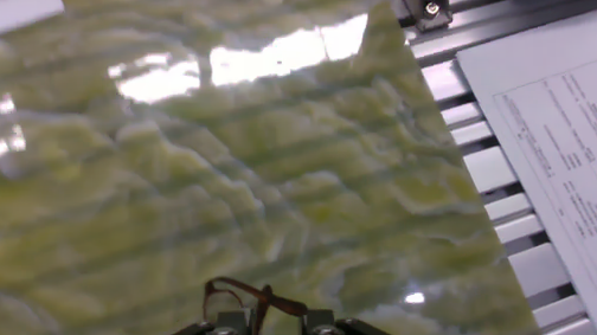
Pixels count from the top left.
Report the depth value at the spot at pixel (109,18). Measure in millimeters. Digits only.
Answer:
421
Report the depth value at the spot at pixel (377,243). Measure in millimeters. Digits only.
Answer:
380
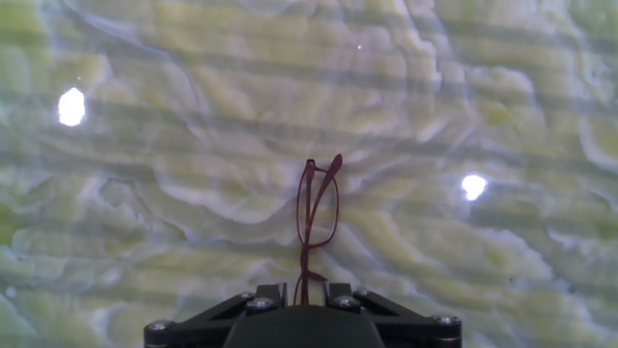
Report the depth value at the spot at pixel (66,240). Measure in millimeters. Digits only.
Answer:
288
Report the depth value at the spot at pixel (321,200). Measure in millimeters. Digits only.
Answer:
287
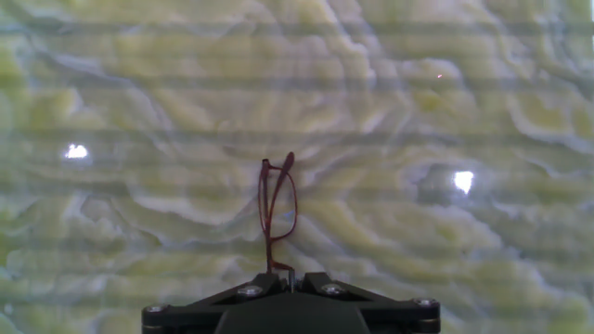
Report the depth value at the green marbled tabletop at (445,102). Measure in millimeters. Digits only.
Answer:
301
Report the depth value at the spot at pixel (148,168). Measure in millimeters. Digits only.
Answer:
306
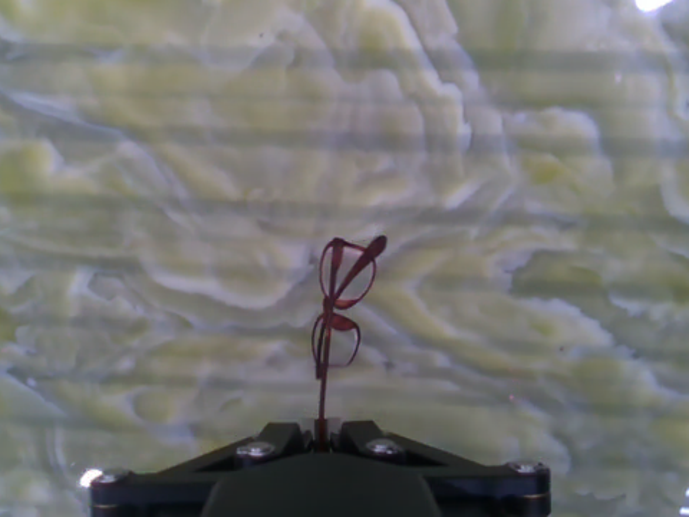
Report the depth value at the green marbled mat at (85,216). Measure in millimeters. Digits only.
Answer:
359
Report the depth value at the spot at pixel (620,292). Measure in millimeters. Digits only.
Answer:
352
